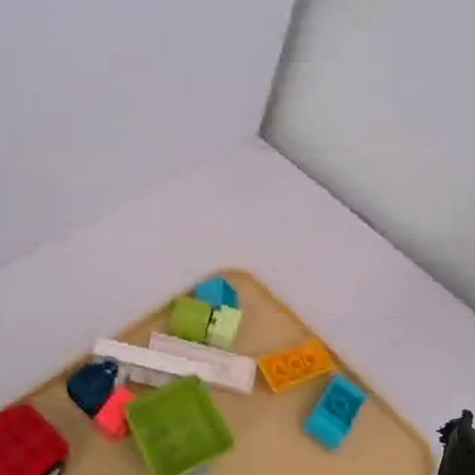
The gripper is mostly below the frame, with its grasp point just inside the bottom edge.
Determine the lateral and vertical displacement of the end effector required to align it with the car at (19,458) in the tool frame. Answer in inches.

Left 5.1 inches; down 7.7 inches

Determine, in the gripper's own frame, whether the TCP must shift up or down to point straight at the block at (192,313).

Down

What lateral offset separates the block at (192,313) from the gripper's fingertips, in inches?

Left 0.3 inches

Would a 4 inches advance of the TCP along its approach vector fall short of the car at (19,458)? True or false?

True

